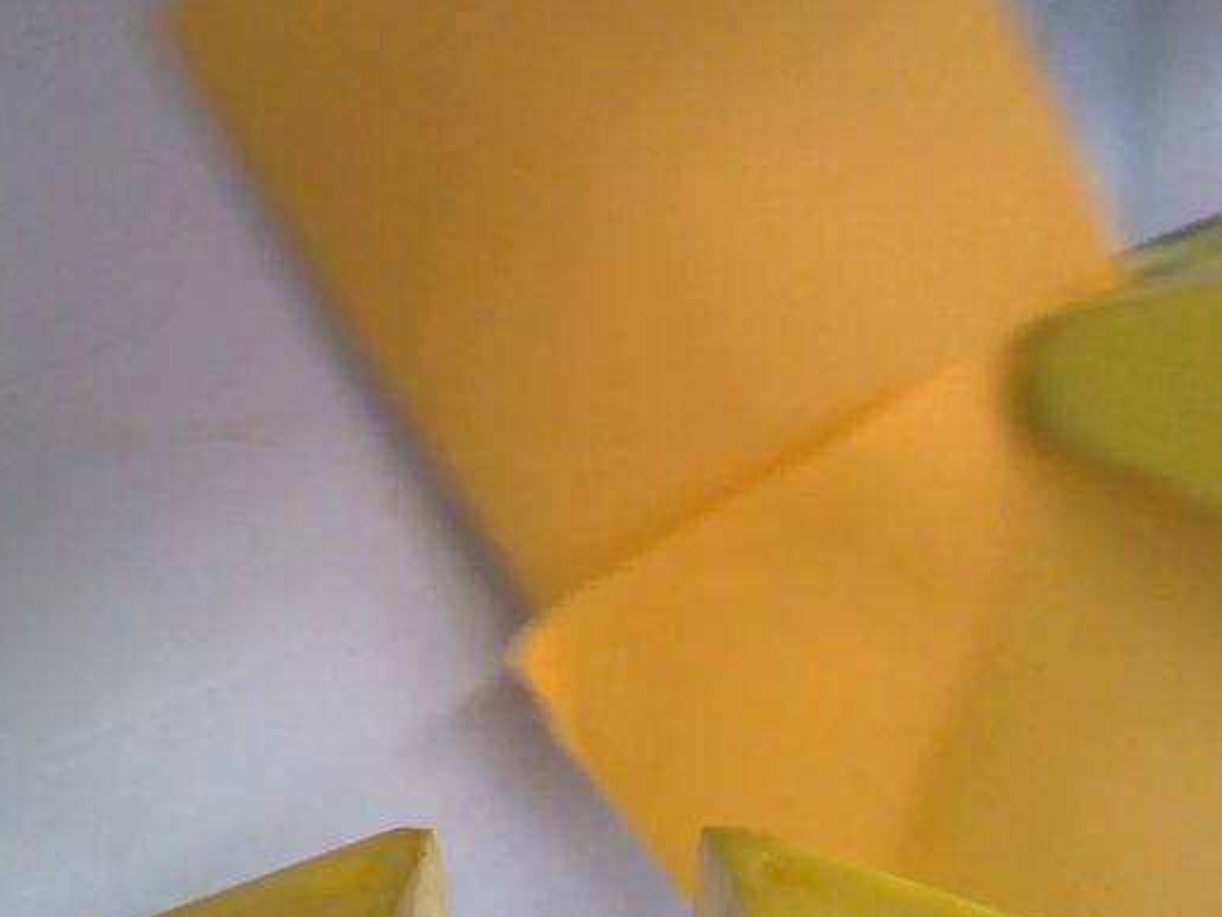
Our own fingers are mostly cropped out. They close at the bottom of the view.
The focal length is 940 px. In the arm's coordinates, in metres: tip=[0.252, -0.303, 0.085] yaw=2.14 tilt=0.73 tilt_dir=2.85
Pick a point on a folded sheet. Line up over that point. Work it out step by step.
Folded sheet: at (695, 385)
Going straight down, the gripper lands at: (327, 747)
Gap right in the picture ≈ 0.039 m
Gap up in the picture ≈ 0.056 m
Picture right, in the arm's axes = (cos(yaw), sin(yaw)) = (cos(2.14), sin(2.14)) = (-0.539, 0.842)
Picture up, in the arm's axes = (-sin(yaw), cos(yaw)) = (-0.842, -0.539)
Move = gap right · picture right + gap up · picture up = 0.039 · (-0.539, 0.842) + 0.056 · (-0.842, -0.539) = (-0.068, 0.003) m
Target = tip + move = (0.252, -0.303) + (-0.068, 0.003) = (0.184, -0.300) m
Length of the move = √((-0.068)² + 0.003²) = 0.068 m
Lined up before the move (within 0.02 m)? 0.068 ≥ 0.02, so no
